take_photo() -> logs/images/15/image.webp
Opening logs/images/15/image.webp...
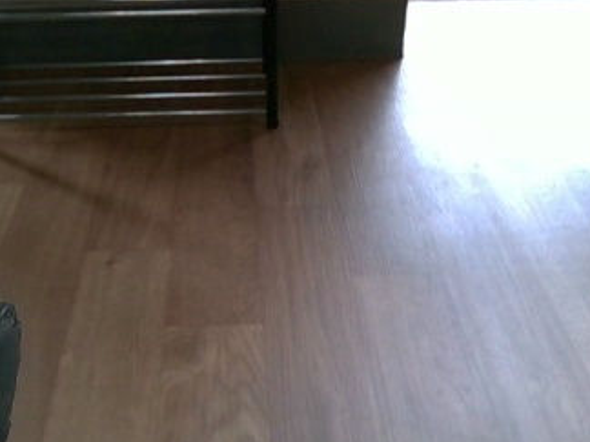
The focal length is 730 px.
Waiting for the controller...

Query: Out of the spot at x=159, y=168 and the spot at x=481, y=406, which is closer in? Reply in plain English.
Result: The spot at x=481, y=406 sits closer.
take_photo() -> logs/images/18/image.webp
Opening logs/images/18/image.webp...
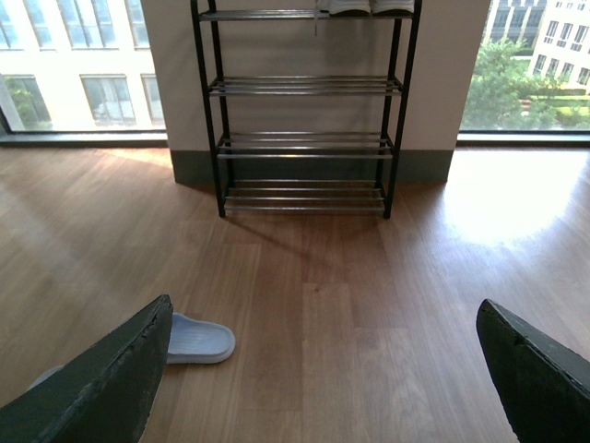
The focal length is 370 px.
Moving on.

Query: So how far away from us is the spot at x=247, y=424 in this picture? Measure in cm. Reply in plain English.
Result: I'd say 58.0cm.
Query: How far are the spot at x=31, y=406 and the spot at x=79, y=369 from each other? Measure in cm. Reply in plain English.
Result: It comes to 0.9cm.
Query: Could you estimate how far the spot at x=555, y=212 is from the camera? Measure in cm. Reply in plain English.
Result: Maybe 112.3cm.
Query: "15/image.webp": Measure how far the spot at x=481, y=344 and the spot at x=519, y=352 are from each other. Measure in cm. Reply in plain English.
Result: roughly 3.9cm
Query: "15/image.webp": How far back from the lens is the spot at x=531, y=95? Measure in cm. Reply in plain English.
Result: Looks like 122.4cm.
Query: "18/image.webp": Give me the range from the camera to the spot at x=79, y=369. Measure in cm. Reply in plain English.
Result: 6.9cm or so.
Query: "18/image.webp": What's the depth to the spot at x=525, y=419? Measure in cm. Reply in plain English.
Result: The camera is 8.1cm from the spot at x=525, y=419.
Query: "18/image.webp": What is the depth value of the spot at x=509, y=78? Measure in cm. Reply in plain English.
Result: Close to 147.3cm.
